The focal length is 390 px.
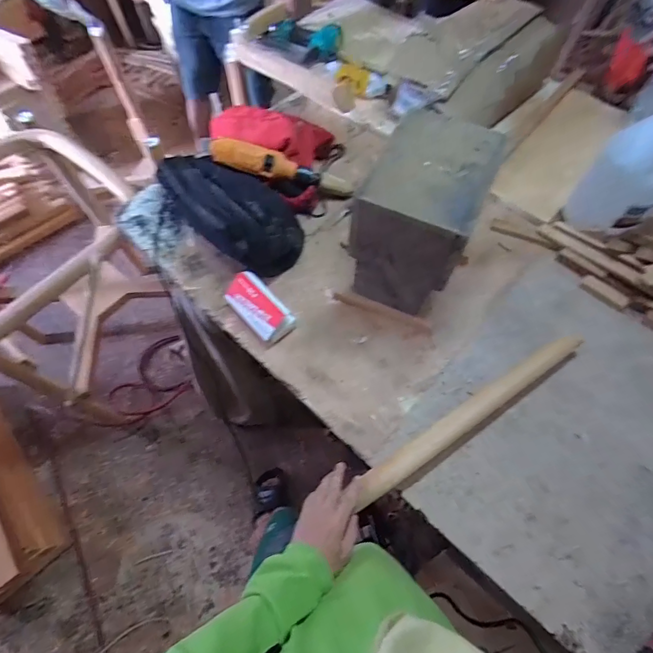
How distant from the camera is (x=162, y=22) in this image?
5.856 ft

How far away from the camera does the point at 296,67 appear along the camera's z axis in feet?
3.484

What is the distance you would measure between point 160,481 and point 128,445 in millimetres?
215

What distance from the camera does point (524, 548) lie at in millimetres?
595

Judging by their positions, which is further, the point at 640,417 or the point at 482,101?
the point at 482,101

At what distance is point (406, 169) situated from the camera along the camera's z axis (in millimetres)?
578

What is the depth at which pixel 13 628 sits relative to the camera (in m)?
1.128

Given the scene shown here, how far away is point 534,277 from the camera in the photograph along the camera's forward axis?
0.793m

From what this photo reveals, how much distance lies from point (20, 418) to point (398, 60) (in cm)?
178.6

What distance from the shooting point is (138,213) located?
879 millimetres

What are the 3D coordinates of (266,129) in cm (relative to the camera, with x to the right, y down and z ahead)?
(-13.7, -45.3, 89.9)

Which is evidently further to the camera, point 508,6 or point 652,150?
point 508,6

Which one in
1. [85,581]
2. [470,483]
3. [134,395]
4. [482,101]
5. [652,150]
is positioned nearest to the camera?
[470,483]

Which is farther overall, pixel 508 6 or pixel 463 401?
pixel 508 6

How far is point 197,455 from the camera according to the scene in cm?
139.3

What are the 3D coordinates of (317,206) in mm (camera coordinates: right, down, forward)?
(-20, -272, 887)

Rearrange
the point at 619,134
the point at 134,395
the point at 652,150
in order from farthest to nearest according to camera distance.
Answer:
the point at 134,395
the point at 619,134
the point at 652,150

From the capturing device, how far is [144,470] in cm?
133.1

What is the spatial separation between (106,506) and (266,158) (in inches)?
47.44

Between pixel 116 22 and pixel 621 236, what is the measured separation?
264.3 cm

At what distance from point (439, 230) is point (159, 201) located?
0.664m

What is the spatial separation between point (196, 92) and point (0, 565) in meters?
1.741

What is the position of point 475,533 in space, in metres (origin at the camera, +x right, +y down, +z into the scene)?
(0.229, 0.319, 0.603)
